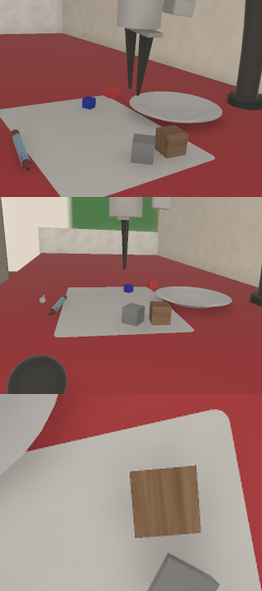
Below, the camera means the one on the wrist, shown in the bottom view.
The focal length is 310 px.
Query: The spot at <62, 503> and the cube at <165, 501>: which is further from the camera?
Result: the spot at <62, 503>
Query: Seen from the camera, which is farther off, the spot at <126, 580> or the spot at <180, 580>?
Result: the spot at <126, 580>
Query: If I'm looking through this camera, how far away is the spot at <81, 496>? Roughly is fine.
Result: 22 cm
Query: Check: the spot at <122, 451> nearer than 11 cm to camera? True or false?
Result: false
